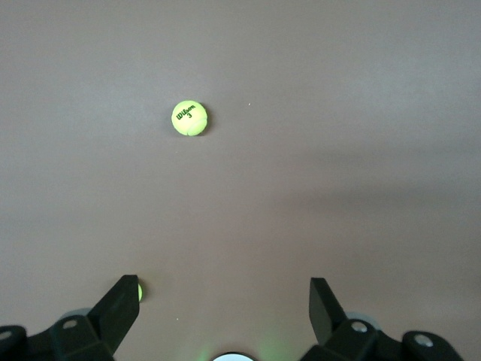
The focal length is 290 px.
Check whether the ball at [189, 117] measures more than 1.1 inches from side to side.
Yes
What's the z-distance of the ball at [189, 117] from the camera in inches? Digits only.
21.6
